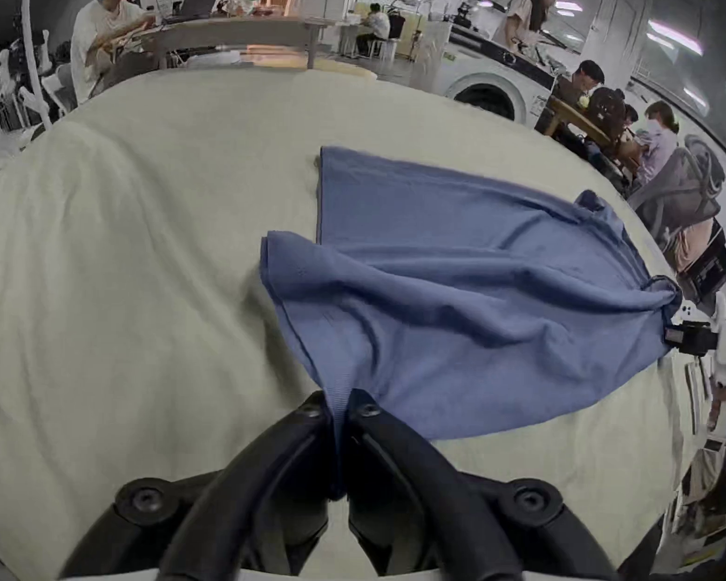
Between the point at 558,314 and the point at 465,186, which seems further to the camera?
the point at 465,186

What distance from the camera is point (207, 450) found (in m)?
0.114

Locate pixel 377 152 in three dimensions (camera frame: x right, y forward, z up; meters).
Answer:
(0.022, 0.310, 0.177)

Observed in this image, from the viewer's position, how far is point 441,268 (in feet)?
0.651

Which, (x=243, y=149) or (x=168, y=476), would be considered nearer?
(x=168, y=476)

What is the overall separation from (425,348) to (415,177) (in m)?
0.190

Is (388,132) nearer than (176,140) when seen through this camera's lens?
No

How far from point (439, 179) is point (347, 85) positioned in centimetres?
46.3

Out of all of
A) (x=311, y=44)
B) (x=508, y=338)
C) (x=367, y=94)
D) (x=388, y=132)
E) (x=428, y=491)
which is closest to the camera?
(x=428, y=491)

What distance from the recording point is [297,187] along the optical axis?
0.771 ft

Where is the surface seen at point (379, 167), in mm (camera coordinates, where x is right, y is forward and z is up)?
(20, 272, 136)

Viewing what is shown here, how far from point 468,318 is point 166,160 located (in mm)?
344

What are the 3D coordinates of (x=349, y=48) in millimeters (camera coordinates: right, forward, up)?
(-113, 3727, 4685)

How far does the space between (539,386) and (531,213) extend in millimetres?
219

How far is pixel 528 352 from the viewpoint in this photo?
0.187 meters

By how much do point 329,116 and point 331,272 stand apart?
33.1cm

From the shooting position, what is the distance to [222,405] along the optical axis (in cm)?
12.9

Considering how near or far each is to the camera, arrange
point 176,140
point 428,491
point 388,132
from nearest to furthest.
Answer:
point 428,491
point 176,140
point 388,132

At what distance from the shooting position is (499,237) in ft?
0.811

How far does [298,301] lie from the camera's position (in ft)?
0.513

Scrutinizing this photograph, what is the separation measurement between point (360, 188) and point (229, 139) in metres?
0.185

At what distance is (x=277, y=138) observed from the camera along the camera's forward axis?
11.20 inches

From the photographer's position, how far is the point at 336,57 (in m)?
3.664
